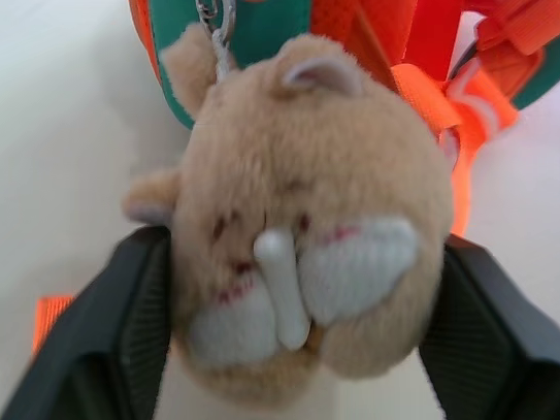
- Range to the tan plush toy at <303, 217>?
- roughly 0.076 m
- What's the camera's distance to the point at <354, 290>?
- roughly 0.074 m
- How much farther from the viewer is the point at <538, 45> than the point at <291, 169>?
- roughly 0.067 m
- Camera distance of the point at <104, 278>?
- roughly 0.069 m
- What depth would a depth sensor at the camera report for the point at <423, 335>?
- roughly 0.082 m
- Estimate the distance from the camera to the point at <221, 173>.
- roughly 0.078 m
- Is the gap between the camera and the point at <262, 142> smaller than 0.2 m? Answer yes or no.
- yes
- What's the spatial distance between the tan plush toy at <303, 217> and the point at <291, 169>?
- roughly 0.009 m
